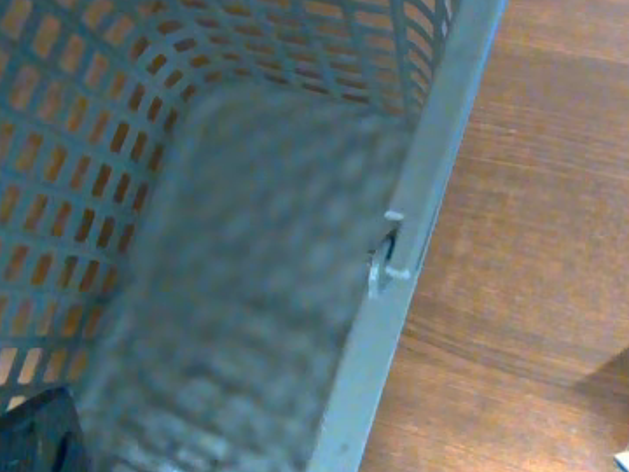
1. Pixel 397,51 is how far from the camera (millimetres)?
It's roughly 360 millimetres from the lens.
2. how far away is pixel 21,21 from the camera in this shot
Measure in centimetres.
Looks like 37.0 centimetres.
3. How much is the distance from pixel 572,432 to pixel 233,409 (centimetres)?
~26.2 centimetres
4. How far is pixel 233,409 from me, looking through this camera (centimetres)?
It's roughly 46.3 centimetres from the lens.
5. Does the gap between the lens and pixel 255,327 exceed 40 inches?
Nope.
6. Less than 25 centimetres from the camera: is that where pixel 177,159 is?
Nope.
